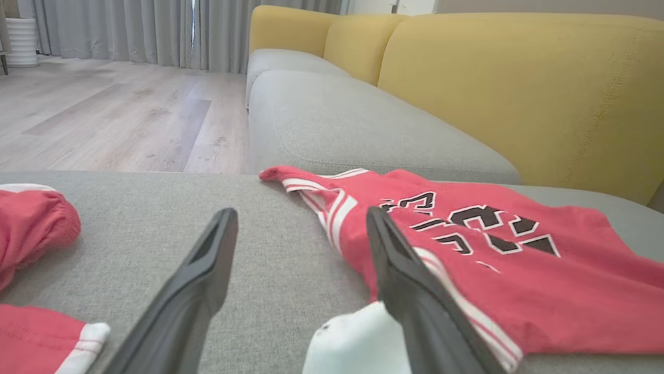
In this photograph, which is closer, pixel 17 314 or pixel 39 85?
pixel 17 314

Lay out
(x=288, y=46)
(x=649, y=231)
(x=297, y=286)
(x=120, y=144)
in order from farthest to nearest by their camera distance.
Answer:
(x=288, y=46), (x=120, y=144), (x=649, y=231), (x=297, y=286)

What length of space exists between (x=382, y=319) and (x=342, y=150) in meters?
0.50

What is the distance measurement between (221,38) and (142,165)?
8.261 feet

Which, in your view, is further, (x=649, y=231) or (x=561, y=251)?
(x=649, y=231)

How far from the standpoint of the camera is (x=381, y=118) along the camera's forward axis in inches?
32.31

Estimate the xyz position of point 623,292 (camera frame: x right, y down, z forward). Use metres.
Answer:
(0.238, 0.087, 0.278)

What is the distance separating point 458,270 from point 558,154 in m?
0.63

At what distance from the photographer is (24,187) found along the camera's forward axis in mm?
219

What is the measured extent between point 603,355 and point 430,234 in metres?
0.14

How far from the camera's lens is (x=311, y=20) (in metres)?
2.54

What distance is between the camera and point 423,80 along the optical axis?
126.1 cm

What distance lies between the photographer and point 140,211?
286mm

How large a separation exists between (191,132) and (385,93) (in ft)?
3.09

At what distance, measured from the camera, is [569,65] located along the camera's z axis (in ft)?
2.38

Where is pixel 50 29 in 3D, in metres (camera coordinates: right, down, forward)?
(-2.639, -1.488, 2.745)

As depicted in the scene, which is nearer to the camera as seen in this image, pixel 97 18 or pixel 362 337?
pixel 362 337

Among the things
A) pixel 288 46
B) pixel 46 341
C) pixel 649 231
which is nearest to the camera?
pixel 46 341

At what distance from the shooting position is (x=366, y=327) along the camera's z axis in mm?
159

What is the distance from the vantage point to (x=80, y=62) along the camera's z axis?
267.8 centimetres

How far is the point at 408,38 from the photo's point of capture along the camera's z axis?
1.41 meters

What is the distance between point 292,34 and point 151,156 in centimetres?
175.2

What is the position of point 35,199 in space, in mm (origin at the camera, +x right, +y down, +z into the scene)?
(-205, 9, 202)
